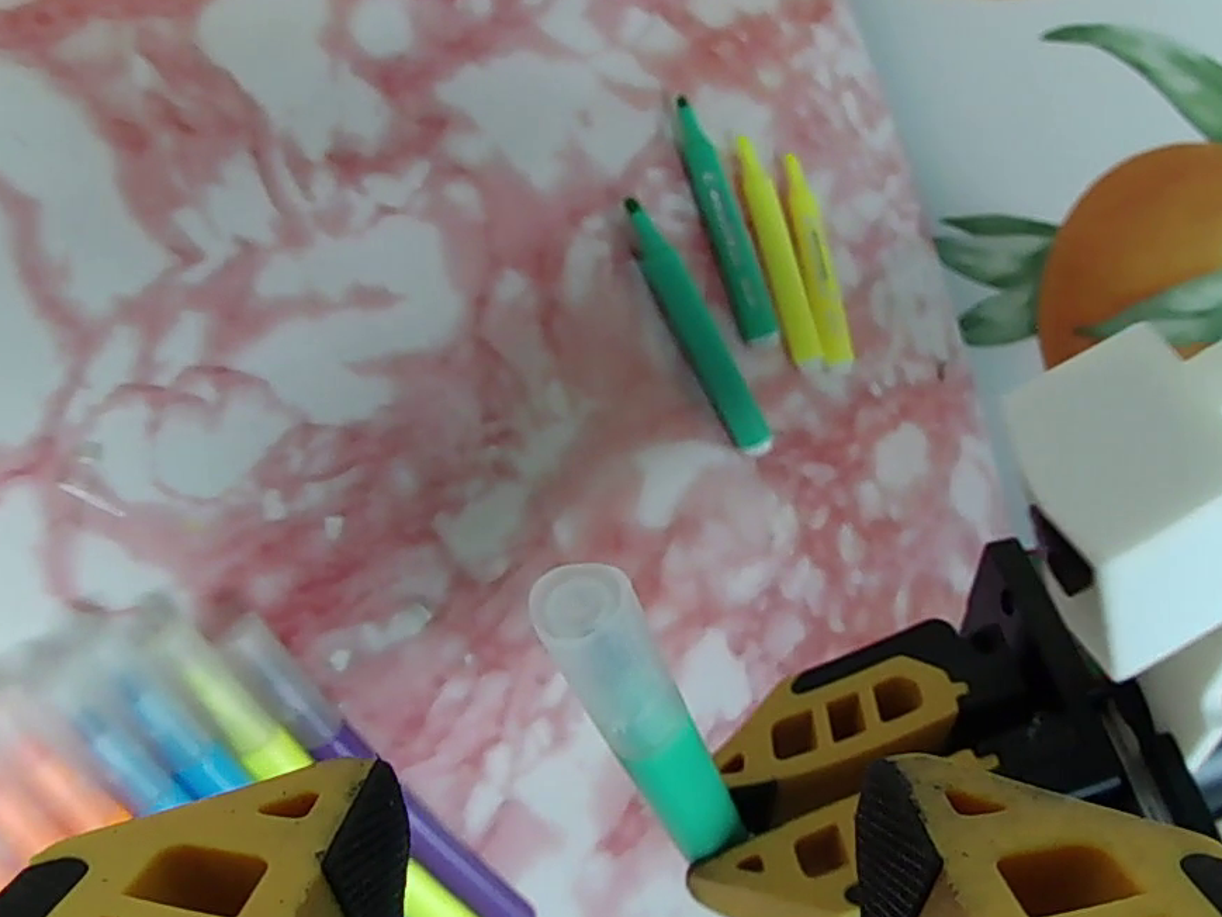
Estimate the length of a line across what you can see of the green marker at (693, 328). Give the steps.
True span ≈ 12.0 cm
Edge pixels: (628, 200), (758, 453)
Span in pixels = √((758 - 628)² + (453 - 200)²) = 284 px
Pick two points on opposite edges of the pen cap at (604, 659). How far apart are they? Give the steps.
True span ≈ 1.4 cm
Edge pixels: (567, 679), (651, 636)
Span in pixels = √((651 - 567)² + (679 - 636)²) = 94 px
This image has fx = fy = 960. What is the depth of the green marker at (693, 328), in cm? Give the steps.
Depth = focal length × true span / span in pixels = 960 × 12.0 / 284 = 40.6 cm
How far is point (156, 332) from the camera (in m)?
0.221
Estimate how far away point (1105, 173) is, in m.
0.641
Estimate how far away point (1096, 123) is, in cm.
63.8
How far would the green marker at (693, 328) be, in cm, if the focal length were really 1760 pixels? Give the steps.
Depth = focal length × true span / span in pixels = 1760 × 12.0 / 284 = 74.4 cm
